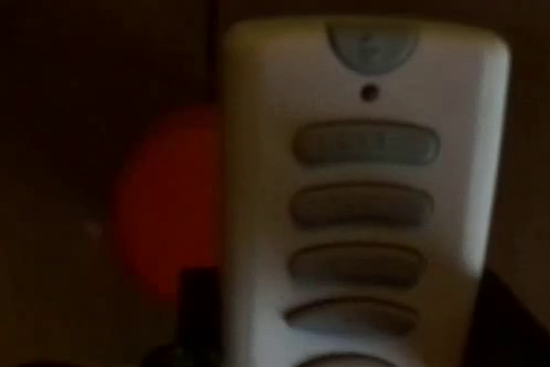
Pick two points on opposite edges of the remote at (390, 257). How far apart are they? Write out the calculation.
True size: about 4.5 cm
Edge pixels: (223, 252), (483, 260)
Apparent size = sqrt((483 - 223)^2 + (260 - 252)^2) = 260 px
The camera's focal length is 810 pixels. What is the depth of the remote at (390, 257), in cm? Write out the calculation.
Depth = focal length * true size / apparent size = 810 * 4.5 / 260 = 14.0 cm
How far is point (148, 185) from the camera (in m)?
0.21
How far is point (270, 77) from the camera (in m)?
0.13
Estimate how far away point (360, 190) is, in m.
0.14
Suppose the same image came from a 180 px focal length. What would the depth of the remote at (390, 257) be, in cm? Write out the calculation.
Depth = focal length * true size / apparent size = 180 * 4.5 / 260 = 3.1 cm
